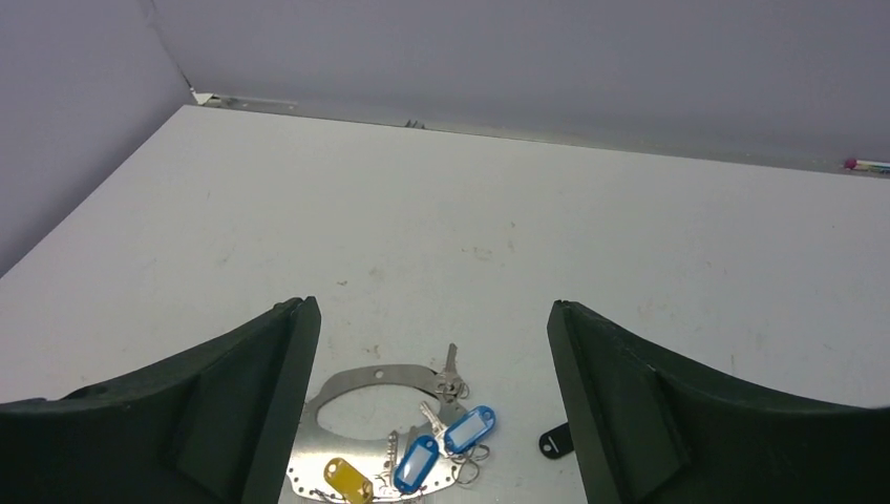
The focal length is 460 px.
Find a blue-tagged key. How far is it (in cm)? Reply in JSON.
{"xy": [473, 425], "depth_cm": 38.7}
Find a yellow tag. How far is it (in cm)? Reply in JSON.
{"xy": [344, 478], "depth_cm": 37.9}
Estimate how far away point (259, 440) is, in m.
0.100
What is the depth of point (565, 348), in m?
0.130
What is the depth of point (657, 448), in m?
0.076
